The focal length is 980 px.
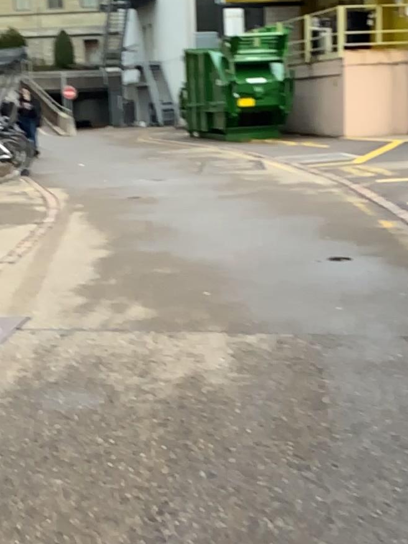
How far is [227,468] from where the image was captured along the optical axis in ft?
11.5

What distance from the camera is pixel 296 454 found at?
12.0ft

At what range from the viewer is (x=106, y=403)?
13.8 ft

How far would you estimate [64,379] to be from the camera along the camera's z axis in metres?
4.50

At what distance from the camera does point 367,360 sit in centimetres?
473
